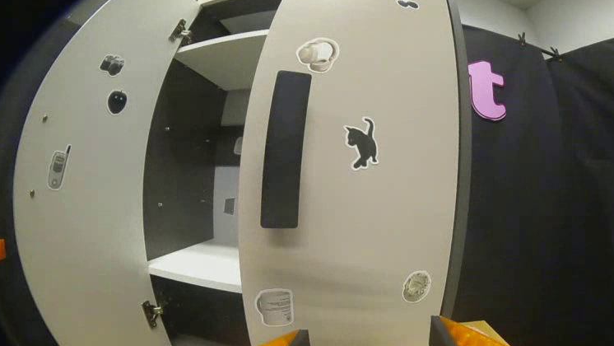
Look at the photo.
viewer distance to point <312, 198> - 0.26 m
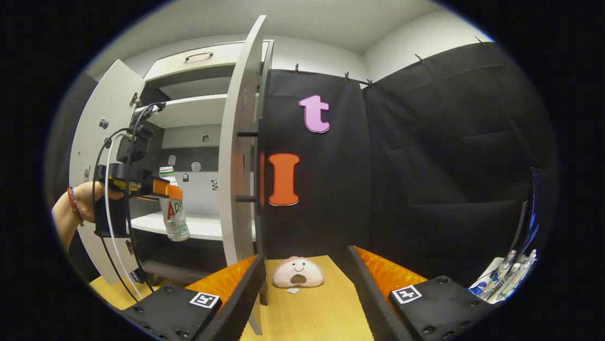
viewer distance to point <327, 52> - 1.74 m
